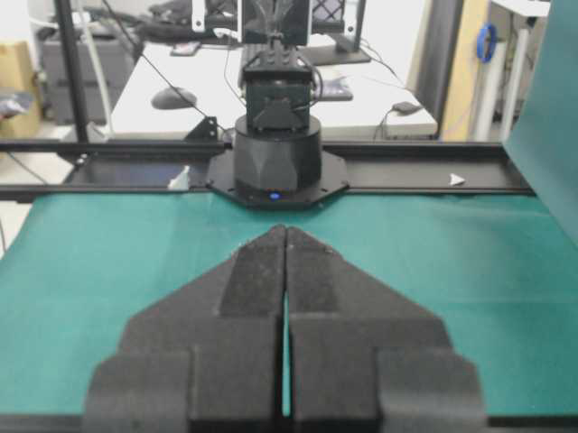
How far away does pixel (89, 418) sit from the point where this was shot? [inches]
3.1
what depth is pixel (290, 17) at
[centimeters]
72.9
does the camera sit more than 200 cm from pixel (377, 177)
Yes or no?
no
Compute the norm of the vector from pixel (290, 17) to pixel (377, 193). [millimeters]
275
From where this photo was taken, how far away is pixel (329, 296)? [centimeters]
10.5
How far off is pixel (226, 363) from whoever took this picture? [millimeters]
82
